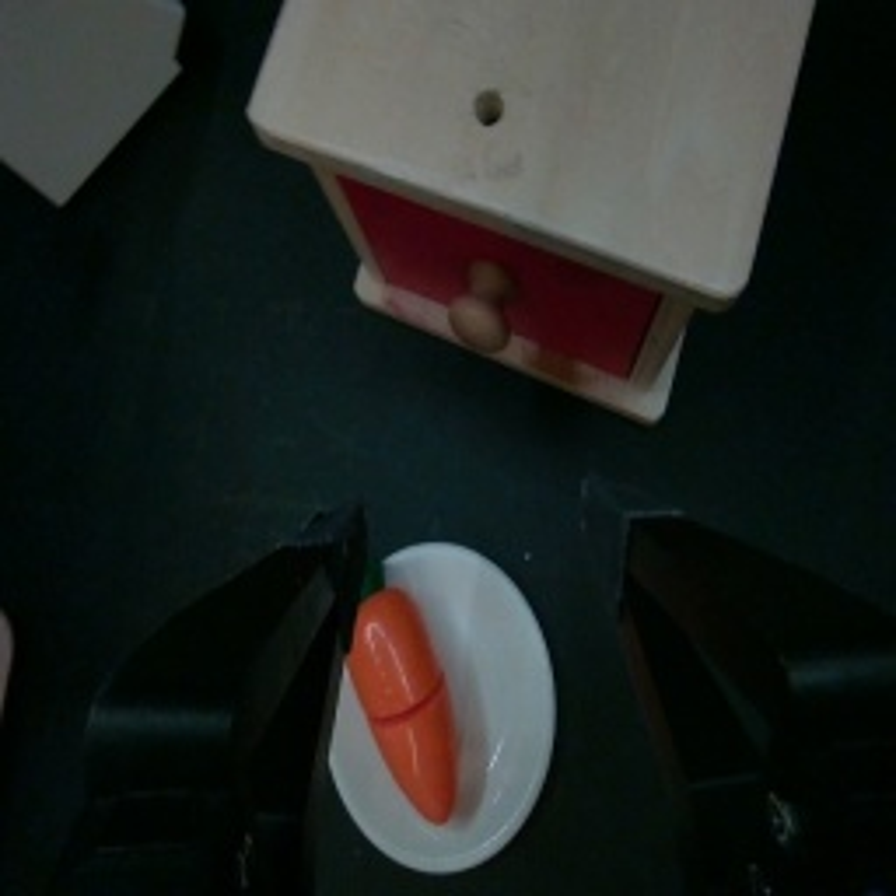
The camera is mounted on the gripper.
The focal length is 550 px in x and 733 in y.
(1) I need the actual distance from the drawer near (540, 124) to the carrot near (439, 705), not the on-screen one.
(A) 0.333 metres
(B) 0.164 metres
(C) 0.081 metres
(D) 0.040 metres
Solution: (B)
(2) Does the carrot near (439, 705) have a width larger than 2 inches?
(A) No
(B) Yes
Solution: (A)
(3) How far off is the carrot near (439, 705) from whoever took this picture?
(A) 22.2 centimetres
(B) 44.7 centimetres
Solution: (A)
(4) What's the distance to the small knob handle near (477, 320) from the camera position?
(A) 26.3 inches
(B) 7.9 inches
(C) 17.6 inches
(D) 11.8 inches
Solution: (B)
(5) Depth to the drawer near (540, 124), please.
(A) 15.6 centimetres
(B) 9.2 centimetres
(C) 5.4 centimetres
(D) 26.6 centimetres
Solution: (A)
